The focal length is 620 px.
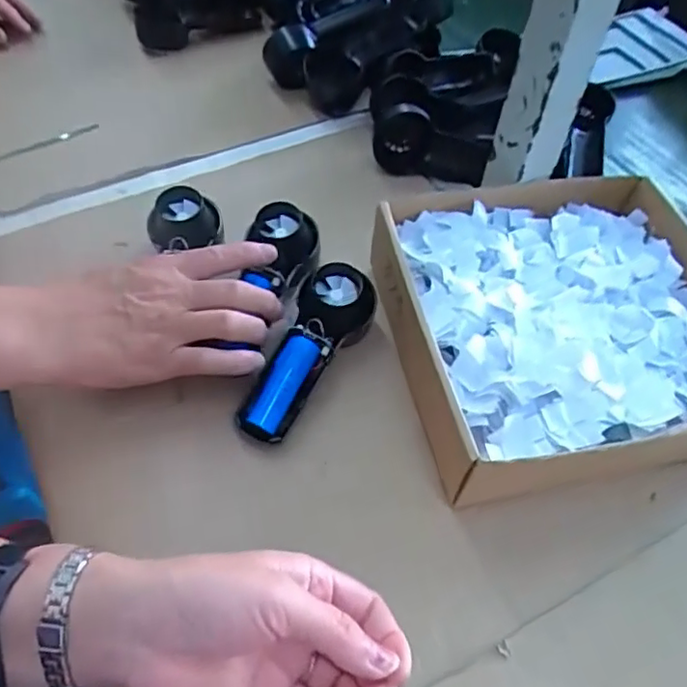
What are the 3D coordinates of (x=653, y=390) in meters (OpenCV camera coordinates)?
(0.202, 0.031, 0.403)

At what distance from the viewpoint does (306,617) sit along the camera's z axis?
0.924 ft

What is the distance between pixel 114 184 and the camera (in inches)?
23.26

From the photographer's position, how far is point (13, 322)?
384 millimetres

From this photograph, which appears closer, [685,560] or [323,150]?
[685,560]

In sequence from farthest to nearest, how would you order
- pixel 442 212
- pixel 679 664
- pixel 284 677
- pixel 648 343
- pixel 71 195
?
pixel 71 195
pixel 442 212
pixel 648 343
pixel 679 664
pixel 284 677

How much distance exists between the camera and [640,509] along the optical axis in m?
0.418

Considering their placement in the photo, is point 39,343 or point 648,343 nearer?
point 39,343

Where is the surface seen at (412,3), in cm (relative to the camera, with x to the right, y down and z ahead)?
(7.9, -39.0, 70.8)

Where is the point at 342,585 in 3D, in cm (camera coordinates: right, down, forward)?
(-0.1, 12.8, 32.8)

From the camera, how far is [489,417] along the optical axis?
0.398 meters

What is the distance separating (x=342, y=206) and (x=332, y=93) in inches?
5.41

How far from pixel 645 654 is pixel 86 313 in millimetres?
402

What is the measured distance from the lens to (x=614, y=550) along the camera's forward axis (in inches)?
15.73

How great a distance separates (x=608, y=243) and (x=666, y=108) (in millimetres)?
447

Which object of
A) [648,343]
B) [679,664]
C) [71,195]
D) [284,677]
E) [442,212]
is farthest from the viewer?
[71,195]

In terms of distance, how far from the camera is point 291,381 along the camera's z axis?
433mm

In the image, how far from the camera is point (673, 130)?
2.762 ft

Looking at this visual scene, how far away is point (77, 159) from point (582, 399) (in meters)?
0.795

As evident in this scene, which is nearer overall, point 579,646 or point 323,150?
point 579,646

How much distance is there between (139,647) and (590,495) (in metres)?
0.301

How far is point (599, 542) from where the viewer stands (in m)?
0.403

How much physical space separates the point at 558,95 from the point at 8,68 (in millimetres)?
672
